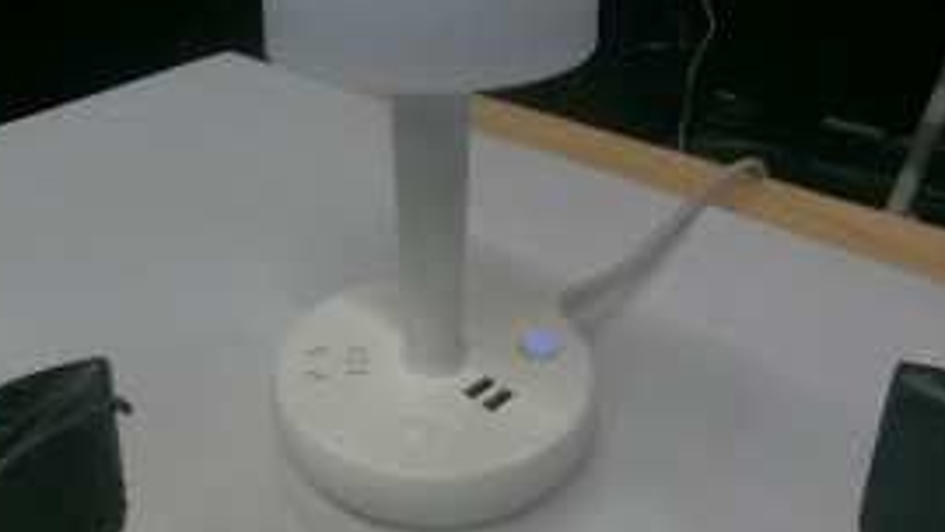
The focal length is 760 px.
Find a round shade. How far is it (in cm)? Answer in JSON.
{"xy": [411, 8], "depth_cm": 16.7}
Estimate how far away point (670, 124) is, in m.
1.87
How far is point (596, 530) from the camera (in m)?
0.25
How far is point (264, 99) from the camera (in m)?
0.55
